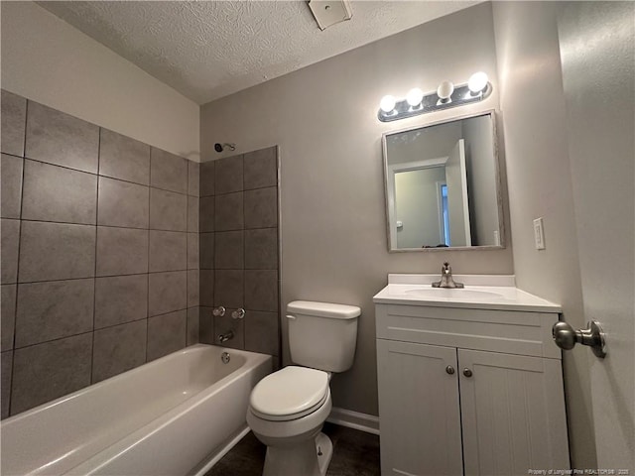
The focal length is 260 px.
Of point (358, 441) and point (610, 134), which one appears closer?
point (610, 134)

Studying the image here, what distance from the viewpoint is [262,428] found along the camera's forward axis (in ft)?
3.44

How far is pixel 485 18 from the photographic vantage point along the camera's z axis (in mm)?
1379

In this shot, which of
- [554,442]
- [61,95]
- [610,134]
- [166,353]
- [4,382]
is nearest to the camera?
[610,134]

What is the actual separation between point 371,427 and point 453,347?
2.99 feet

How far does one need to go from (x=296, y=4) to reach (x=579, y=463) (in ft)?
7.31

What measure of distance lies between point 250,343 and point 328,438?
78 centimetres

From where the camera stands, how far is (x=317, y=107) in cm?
179

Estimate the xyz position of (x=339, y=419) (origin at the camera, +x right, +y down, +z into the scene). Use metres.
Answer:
(0.14, 1.15, 1.62)

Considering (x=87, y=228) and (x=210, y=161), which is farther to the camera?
(x=210, y=161)

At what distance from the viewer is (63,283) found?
1362mm

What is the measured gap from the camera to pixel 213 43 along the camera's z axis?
1.61 metres

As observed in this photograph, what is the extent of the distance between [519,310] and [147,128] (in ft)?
7.80

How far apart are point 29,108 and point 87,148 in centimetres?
26

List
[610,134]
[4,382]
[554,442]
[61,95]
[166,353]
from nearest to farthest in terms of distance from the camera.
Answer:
[610,134] → [554,442] → [4,382] → [61,95] → [166,353]

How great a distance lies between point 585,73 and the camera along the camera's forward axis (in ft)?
1.50

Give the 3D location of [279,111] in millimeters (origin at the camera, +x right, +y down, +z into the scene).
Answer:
(-286, -947, 1913)

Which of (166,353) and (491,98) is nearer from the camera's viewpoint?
(491,98)

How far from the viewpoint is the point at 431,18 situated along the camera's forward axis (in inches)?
58.3

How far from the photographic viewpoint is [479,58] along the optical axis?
1.39 metres

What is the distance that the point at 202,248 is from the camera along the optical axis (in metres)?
2.12

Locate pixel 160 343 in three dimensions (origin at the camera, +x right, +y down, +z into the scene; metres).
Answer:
(-1.10, 0.74, 1.79)

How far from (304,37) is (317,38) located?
0.09m
